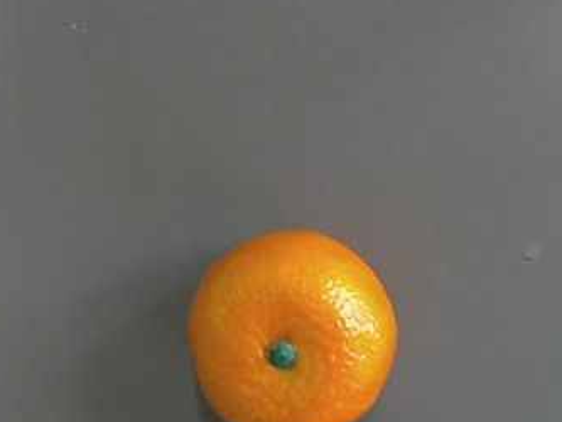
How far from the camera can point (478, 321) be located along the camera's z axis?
30.3cm

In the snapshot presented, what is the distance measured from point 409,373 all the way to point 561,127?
0.367 ft

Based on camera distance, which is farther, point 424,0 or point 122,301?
point 122,301

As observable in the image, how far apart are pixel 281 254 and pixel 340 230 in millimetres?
47

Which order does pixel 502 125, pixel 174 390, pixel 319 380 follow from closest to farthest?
pixel 319 380 → pixel 502 125 → pixel 174 390

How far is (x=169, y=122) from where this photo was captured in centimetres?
31.5

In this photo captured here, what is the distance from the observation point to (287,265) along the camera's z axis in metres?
0.263

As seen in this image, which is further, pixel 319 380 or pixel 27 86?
pixel 27 86

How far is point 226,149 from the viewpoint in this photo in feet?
1.024

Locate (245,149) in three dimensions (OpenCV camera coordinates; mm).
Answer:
(-14, -25, 311)

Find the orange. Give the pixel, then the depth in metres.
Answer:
[291, 336], 0.258 metres

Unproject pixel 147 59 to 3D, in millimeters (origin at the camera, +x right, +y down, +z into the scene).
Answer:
(-54, -61, 315)

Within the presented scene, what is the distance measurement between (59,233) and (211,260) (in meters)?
0.063

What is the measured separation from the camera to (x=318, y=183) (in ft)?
1.011

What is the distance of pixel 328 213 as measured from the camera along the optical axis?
308 millimetres

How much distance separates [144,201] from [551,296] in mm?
163

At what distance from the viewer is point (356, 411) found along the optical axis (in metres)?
0.264

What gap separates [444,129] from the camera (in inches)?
11.86
